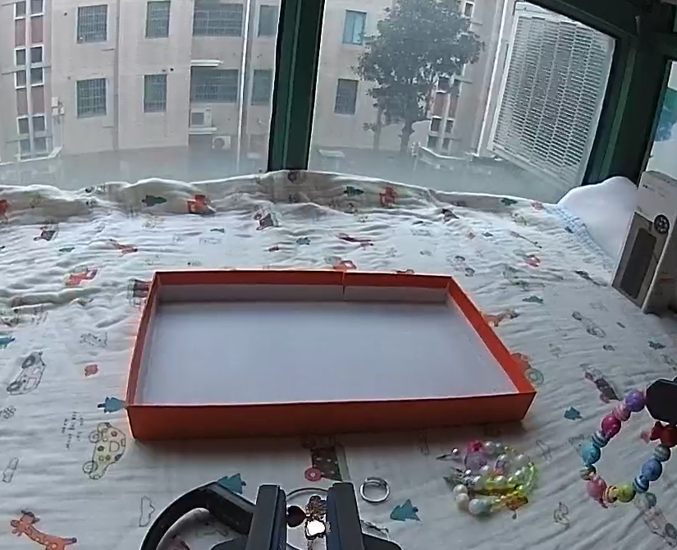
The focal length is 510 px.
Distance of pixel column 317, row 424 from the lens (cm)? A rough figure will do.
About 33 cm from the camera.
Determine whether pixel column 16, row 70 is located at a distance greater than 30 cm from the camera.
yes
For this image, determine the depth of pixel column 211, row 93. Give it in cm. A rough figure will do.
It's 65 cm away.
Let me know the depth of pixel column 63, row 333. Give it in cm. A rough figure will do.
Close to 40 cm.
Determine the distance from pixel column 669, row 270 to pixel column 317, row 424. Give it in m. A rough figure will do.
It comes to 0.54 m.
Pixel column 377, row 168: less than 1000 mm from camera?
yes
